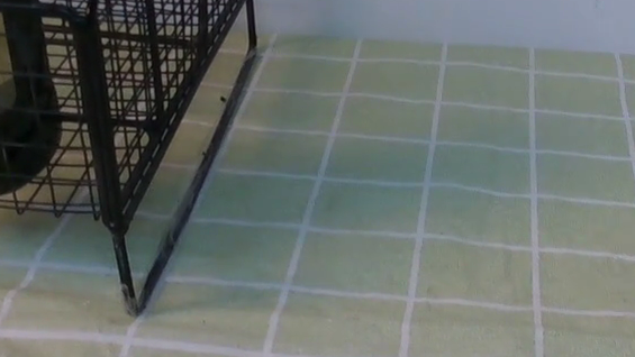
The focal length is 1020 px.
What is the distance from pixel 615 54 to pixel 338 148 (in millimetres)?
196

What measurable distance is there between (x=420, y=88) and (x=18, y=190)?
0.693ft

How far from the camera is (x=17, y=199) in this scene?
0.448m

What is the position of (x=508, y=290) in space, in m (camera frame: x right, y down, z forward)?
(0.076, 0.044, 0.398)

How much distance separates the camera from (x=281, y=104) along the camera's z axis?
52.8 cm

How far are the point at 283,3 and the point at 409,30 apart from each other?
0.074 m

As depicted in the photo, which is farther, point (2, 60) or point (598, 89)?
point (598, 89)

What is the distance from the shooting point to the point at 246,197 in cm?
45.5

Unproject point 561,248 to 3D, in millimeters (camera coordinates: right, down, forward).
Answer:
(103, 30, 422)

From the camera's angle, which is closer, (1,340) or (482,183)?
(1,340)

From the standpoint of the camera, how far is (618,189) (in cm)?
46.2

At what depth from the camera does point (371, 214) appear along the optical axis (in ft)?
1.453

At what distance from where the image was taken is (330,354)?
36.6cm

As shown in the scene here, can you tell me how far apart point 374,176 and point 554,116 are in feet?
0.371

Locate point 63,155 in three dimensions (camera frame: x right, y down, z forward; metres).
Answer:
(-0.113, -0.010, 0.474)

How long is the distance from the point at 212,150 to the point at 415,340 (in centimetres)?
15.9

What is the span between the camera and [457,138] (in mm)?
500

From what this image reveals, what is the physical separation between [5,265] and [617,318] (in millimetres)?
239

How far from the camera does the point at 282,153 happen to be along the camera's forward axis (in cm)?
48.6

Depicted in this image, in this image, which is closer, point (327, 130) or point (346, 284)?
point (346, 284)

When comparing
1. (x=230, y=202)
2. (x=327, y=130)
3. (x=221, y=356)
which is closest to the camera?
(x=221, y=356)

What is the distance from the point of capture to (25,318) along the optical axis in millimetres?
385

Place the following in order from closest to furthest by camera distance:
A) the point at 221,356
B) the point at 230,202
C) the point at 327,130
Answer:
the point at 221,356, the point at 230,202, the point at 327,130
